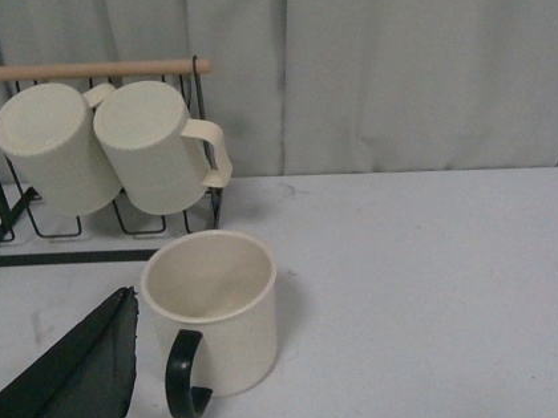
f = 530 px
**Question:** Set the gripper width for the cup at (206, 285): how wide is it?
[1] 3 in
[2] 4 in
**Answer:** [1]

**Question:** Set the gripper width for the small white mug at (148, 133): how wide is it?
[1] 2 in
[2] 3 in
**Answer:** [2]

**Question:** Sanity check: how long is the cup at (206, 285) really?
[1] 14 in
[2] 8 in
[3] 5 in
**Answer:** [3]

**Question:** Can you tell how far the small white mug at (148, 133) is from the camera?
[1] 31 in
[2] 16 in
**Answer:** [2]

